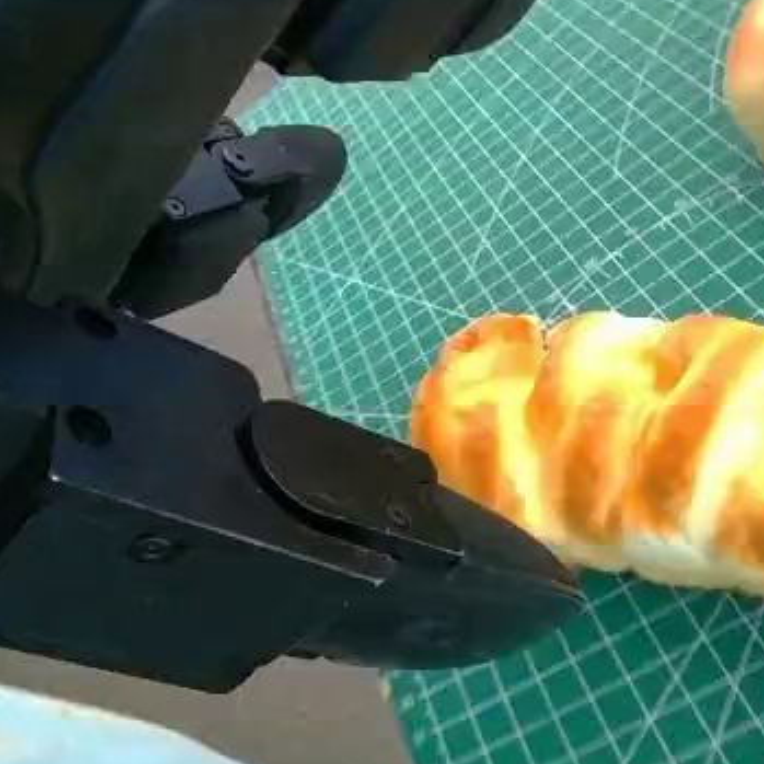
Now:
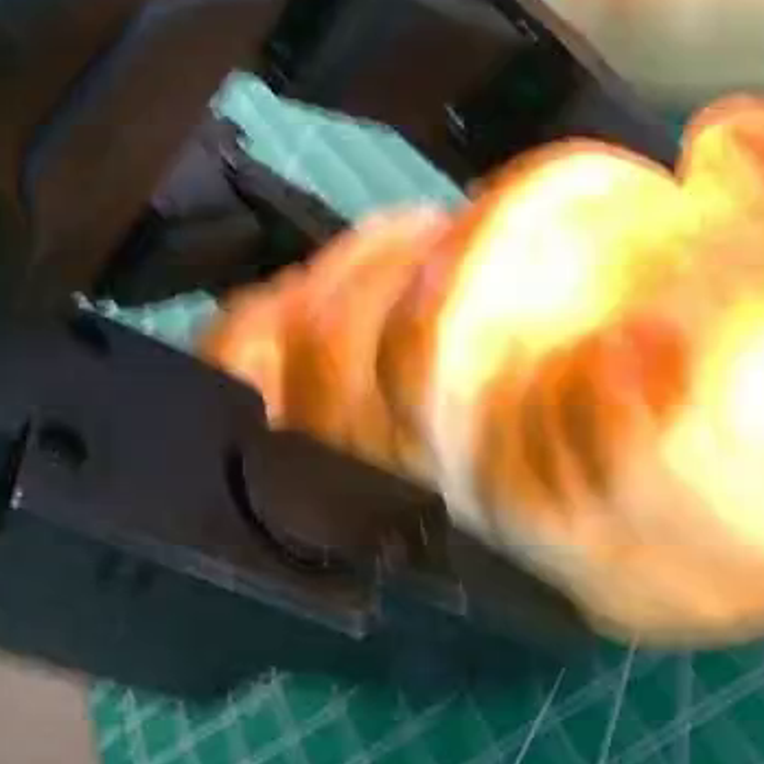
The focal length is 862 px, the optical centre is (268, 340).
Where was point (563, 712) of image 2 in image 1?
[716, 636]
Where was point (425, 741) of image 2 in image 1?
[620, 649]
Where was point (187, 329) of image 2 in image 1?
[418, 343]
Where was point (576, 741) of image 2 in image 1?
[725, 653]
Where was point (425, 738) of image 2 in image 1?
[620, 648]
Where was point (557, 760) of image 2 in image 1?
[711, 665]
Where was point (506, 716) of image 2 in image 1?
[676, 637]
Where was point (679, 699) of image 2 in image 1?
out of view
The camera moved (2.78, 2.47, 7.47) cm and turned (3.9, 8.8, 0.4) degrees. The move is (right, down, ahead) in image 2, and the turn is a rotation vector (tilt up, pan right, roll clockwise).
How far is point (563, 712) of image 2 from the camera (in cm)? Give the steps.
Match in image 1: (716, 636)
Lens distortion: small
Corrected for the turn = (716, 636) rotated by (-3.9, -8.8, -0.4) degrees = (570, 679)
Disparity in y = 679 - 712 = -33 px
Pixels from centre = 679 - 340 = 339 px
Depth = (focal length * move down - pixels from centre * move ahead) / disparity = (862 * 2.47 - 339 * 7.47) / (-33) = (2129.14 - 2532.33) / (-33) = -403.19 / (-33) = 12.2 cm
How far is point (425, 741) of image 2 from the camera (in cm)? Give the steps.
Match in image 1: (620, 649)
Lens distortion: small
Corrected for the turn = (620, 649) rotated by (-3.9, -8.8, -0.4) degrees = (483, 698)
Disparity in x = 483 - 425 = 58 px
Pixels from centre = 483 - 268 = 215 px
Depth = (focal length * move right - pixels from centre * move ahead) / disparity = (862 * 2.78 - 215 * 7.47) / 58 = (2396.36 - 1606.05) / 58 = 790.31 / 58 = 13.6 cm
